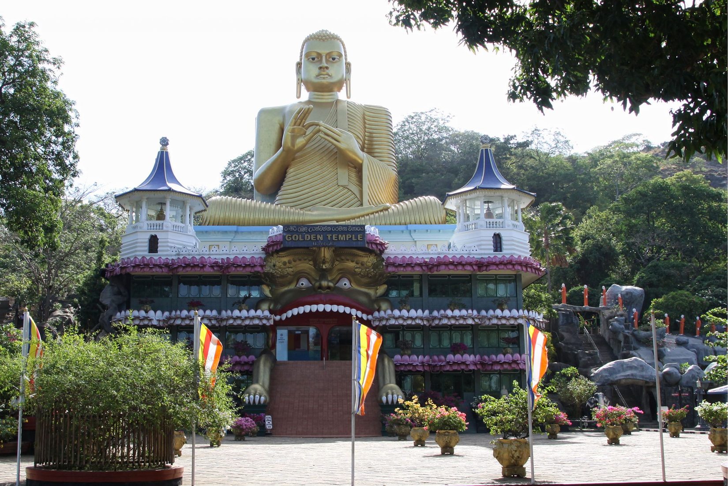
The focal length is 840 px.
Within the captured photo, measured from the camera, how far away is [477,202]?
36.8 m

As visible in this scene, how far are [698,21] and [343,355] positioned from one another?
23.6 m

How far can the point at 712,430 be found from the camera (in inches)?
827

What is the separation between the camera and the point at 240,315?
33281 mm

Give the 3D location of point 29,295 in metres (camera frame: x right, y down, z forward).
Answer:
(-15.65, 2.45, 39.25)

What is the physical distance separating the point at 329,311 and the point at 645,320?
25.4 m

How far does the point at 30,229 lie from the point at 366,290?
15.0 meters

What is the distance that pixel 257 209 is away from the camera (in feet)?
124

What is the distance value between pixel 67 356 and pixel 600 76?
410 inches

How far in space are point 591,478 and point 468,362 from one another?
18171 mm

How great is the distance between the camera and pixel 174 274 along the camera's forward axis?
3456 cm

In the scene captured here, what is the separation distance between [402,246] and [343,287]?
4026 millimetres

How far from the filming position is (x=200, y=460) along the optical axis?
19.4 meters

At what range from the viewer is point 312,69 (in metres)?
40.8

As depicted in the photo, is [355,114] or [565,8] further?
[355,114]

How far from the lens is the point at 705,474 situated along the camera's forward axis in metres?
15.7

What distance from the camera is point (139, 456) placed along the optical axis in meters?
14.3

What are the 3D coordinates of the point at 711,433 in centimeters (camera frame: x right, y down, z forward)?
(868, 475, 2094)

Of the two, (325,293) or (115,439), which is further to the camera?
(325,293)

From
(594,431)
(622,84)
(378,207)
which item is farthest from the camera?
(378,207)

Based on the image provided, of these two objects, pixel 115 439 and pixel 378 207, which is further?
pixel 378 207

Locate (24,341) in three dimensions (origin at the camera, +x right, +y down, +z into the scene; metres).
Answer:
(-6.34, 1.83, 15.66)

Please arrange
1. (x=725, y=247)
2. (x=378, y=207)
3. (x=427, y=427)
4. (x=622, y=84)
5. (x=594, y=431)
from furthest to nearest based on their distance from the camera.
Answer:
(x=725, y=247), (x=378, y=207), (x=594, y=431), (x=427, y=427), (x=622, y=84)
